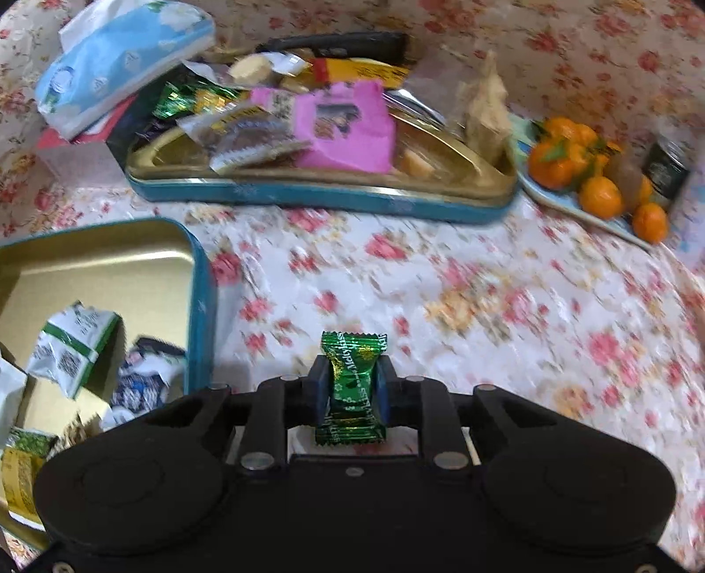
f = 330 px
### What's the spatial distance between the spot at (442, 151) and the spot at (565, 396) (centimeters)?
18.0 cm

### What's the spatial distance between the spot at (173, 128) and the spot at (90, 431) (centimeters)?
21.3 cm

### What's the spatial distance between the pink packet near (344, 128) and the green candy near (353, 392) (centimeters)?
16.1 cm

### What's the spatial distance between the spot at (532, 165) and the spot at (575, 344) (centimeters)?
14.6 cm

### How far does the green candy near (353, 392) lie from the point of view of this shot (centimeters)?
13.9 cm

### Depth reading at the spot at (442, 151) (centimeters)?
20.6 cm

